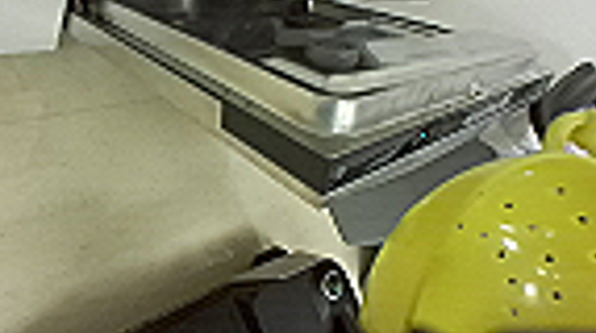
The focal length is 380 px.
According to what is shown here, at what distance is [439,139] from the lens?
444 mm

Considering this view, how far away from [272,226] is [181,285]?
30.0cm

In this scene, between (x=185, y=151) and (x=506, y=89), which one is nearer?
(x=506, y=89)

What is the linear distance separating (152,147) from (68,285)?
0.342 m

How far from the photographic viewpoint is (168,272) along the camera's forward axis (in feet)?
2.838

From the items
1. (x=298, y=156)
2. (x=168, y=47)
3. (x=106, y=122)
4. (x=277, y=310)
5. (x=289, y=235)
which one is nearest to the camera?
(x=298, y=156)

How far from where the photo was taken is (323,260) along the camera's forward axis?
78.3 centimetres

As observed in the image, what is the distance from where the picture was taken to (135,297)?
811 mm

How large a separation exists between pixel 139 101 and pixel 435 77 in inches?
29.46

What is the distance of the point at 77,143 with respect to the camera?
821mm

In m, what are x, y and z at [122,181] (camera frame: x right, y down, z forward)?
(-0.398, 0.033, 0.858)

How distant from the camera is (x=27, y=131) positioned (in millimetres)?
772

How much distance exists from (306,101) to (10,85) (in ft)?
2.487

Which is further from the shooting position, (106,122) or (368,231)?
(368,231)

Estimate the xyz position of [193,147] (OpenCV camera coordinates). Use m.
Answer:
(-0.272, -0.049, 0.985)

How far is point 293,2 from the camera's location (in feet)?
3.163

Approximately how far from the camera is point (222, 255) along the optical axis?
95.4 centimetres

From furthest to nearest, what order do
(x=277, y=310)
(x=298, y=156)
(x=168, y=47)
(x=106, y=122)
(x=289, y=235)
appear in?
(x=289, y=235) > (x=106, y=122) > (x=277, y=310) > (x=168, y=47) > (x=298, y=156)

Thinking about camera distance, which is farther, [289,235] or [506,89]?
[289,235]

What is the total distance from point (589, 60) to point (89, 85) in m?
1.277

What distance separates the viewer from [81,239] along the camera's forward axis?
2.566 feet

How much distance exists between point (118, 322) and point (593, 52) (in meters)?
1.335

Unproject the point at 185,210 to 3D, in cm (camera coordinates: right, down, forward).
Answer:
(-27.6, 10.7, 92.7)
